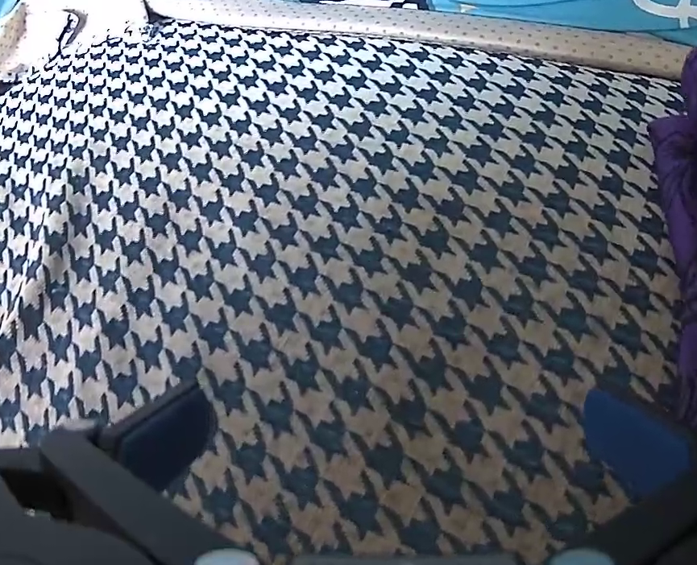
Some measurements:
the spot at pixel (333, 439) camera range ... 23.1 centimetres
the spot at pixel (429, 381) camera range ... 24.2 centimetres
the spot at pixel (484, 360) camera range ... 24.5 centimetres
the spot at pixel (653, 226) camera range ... 27.0 centimetres
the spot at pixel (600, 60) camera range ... 36.2 centimetres
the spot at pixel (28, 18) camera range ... 49.8 centimetres
